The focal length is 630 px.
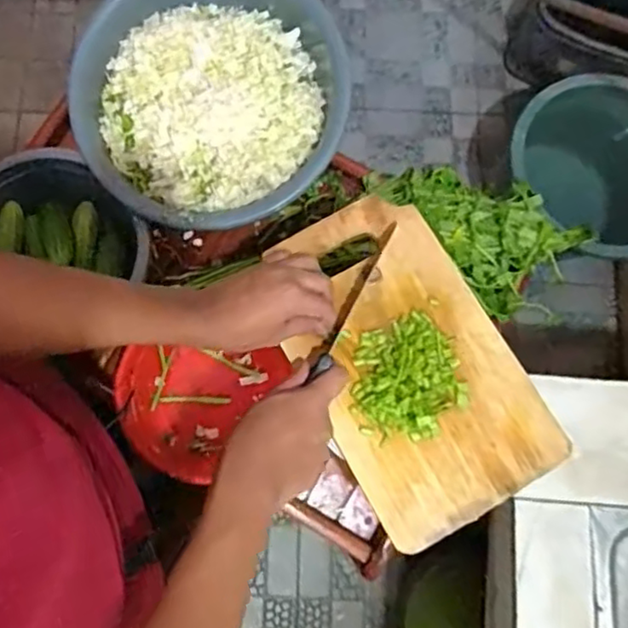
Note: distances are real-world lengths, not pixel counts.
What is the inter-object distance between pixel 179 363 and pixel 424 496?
329 mm

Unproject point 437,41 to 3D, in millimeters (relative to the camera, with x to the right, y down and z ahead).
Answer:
(293, -661, 1490)

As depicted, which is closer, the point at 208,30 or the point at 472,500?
the point at 472,500

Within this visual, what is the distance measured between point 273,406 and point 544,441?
0.252m

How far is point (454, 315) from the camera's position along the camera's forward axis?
23.93 inches

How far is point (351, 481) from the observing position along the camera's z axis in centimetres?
78.3

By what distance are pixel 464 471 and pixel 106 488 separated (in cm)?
31.3

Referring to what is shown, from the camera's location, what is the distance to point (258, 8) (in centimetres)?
71.4

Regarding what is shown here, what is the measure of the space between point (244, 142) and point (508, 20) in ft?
3.647

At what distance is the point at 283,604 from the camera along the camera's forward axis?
51.76 inches

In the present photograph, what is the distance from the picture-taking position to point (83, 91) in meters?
0.663

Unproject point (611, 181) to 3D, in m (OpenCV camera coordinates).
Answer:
(0.575, -0.267, 1.283)

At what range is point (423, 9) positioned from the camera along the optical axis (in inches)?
59.04

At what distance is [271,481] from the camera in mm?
477

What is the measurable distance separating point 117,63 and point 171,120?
0.101m

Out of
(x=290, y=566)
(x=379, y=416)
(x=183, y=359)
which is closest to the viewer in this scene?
(x=379, y=416)

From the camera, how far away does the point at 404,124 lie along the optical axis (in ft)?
4.814

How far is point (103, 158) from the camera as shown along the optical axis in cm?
68.4

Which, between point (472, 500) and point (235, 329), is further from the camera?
point (472, 500)

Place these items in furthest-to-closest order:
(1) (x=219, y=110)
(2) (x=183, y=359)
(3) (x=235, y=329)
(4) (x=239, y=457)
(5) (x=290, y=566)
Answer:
(5) (x=290, y=566), (2) (x=183, y=359), (1) (x=219, y=110), (3) (x=235, y=329), (4) (x=239, y=457)

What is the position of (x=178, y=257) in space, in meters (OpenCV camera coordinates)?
(-0.174, -0.073, 0.777)

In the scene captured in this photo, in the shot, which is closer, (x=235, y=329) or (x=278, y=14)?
(x=235, y=329)

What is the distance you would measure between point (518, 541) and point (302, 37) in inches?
23.88
